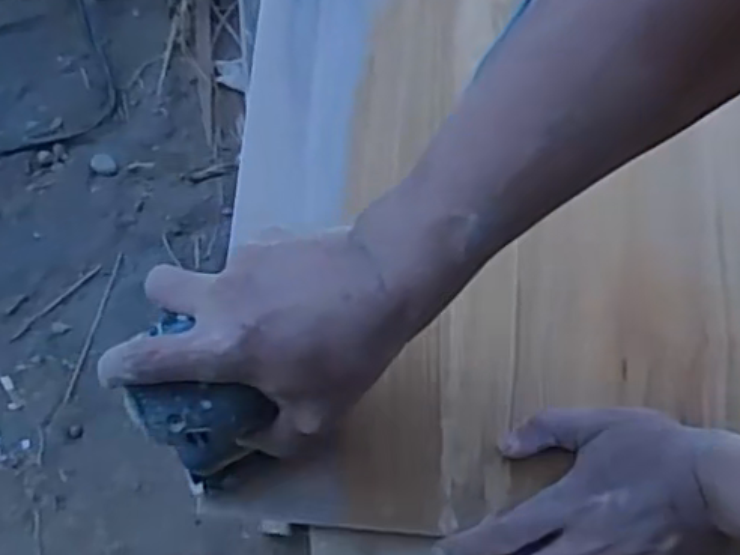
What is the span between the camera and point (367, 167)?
0.555 m

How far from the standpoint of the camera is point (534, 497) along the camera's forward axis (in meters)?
0.524

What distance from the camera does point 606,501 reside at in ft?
1.678

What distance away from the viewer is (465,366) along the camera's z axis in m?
0.544

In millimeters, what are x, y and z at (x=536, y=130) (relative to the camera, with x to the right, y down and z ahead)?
(63, -56, 321)

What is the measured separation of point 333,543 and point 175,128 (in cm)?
64.6

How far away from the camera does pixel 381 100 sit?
0.581 meters

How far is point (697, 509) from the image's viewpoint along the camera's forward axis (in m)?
0.507

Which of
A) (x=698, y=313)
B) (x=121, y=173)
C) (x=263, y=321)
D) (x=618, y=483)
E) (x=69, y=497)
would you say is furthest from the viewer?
(x=121, y=173)

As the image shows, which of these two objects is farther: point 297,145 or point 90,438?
point 90,438

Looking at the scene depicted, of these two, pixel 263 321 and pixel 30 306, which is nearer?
pixel 263 321

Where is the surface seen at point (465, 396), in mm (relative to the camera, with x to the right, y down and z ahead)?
(60, 74, 542)

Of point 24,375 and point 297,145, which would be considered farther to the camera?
point 24,375

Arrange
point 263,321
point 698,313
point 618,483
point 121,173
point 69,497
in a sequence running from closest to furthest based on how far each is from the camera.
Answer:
point 263,321 → point 618,483 → point 698,313 → point 69,497 → point 121,173

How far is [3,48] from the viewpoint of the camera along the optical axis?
103.7 centimetres

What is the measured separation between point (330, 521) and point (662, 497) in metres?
0.195

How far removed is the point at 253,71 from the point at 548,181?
309 millimetres

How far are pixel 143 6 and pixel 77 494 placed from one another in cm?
60.4

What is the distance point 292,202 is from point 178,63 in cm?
60.2

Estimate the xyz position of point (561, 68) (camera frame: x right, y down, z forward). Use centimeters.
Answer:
(7.0, -7.6, 30.7)

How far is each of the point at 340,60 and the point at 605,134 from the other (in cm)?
30.6

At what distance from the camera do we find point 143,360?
39.7 centimetres

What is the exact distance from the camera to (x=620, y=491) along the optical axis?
1.676 feet
